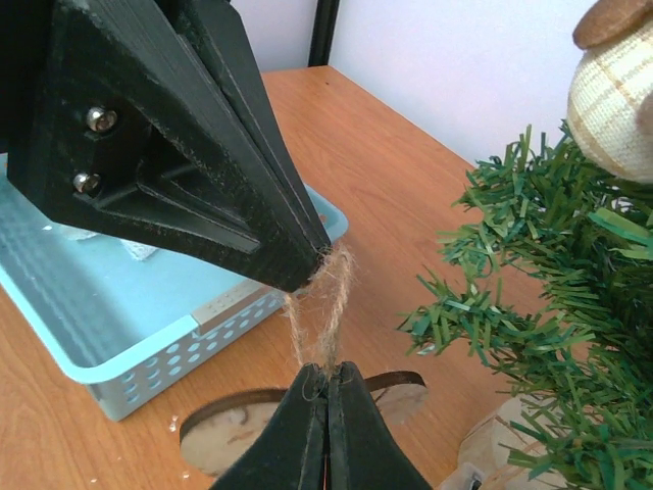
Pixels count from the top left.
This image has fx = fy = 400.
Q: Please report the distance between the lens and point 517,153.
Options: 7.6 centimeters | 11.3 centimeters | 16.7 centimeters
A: 16.7 centimeters
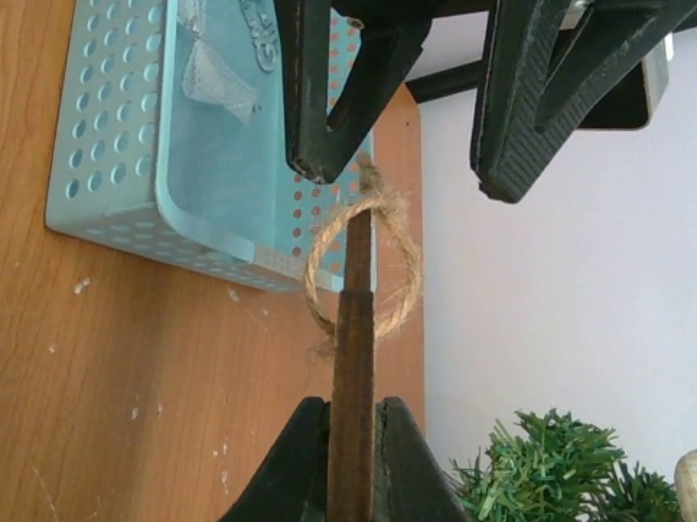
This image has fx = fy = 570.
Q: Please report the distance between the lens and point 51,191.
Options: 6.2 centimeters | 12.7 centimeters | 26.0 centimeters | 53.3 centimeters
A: 26.0 centimeters
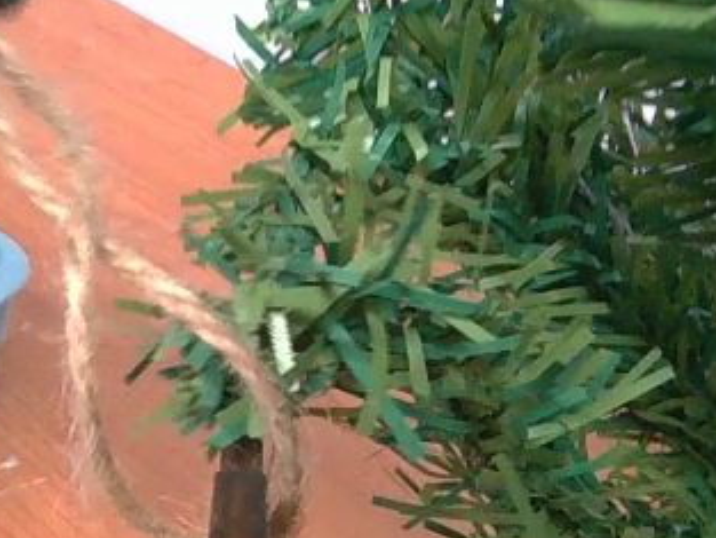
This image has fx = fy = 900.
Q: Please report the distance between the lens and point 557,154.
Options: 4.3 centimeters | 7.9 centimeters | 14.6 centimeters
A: 14.6 centimeters
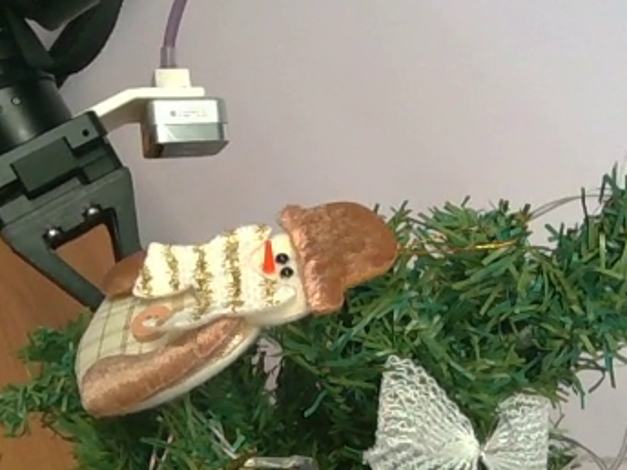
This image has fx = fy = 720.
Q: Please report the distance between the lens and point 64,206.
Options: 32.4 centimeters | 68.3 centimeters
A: 32.4 centimeters
